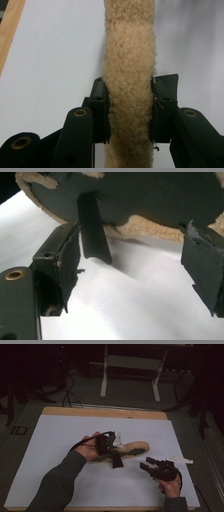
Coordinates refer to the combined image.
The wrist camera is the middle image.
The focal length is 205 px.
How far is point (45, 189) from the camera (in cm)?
25.1
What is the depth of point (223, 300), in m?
0.073
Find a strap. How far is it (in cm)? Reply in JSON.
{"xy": [94, 228], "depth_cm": 21.7}
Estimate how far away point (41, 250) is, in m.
0.076
